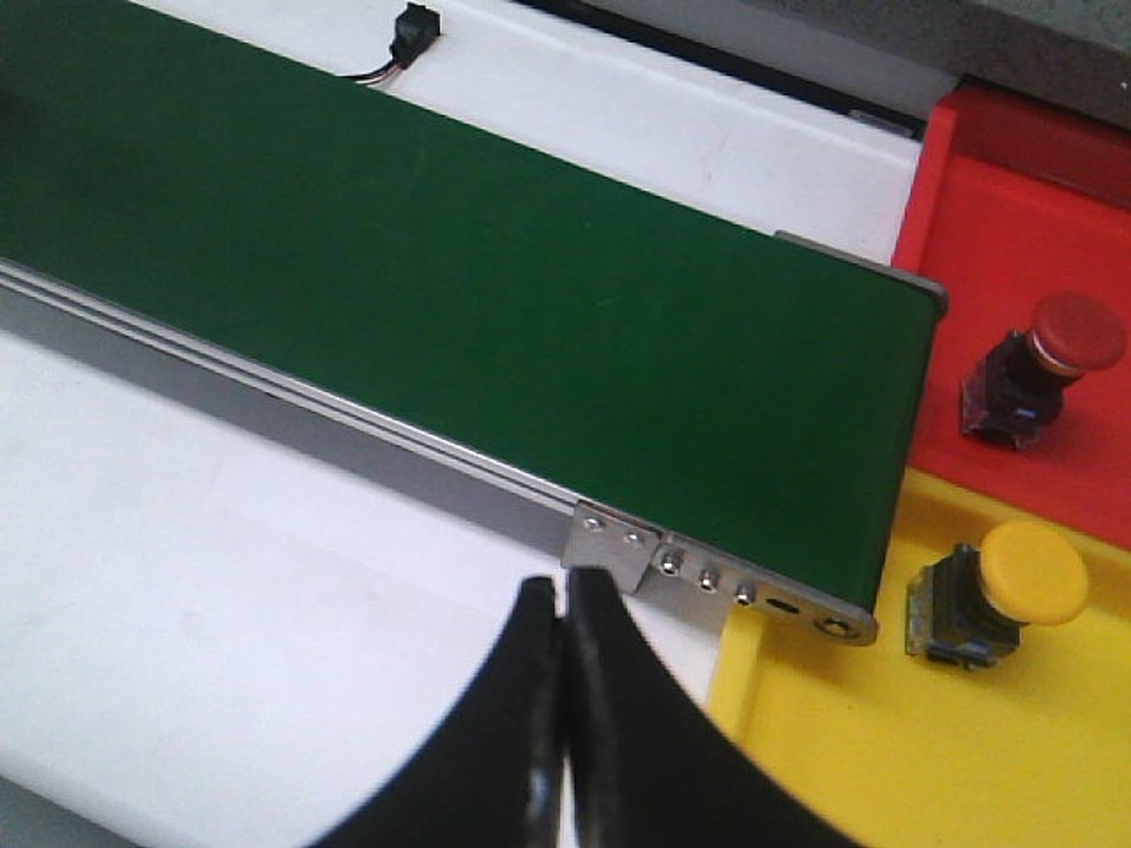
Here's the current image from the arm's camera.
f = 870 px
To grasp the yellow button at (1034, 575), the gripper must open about 1.5 in.
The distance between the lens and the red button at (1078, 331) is 14.2 in.
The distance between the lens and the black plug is 20.0 in.
